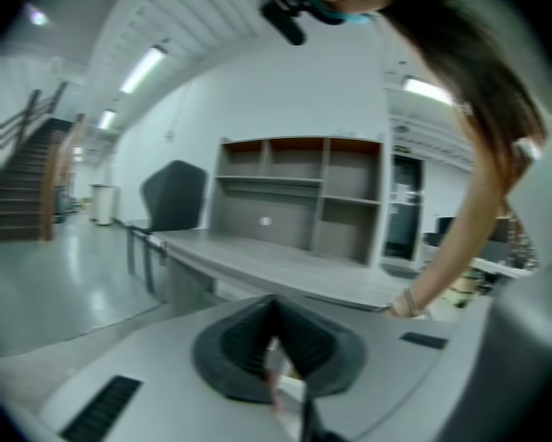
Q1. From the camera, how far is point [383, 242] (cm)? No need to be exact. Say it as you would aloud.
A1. sixty-one centimetres

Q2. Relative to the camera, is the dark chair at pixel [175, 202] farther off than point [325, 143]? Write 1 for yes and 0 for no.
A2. 1

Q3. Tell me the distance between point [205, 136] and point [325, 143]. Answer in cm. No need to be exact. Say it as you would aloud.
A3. ninety-six centimetres

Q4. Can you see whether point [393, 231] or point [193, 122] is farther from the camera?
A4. point [393, 231]

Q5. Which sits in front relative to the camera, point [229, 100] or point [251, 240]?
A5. point [251, 240]

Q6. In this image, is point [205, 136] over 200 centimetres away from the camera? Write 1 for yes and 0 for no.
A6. 0

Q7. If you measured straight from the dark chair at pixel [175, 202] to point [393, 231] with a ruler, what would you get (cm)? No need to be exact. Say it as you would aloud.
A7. three hundred eighty centimetres

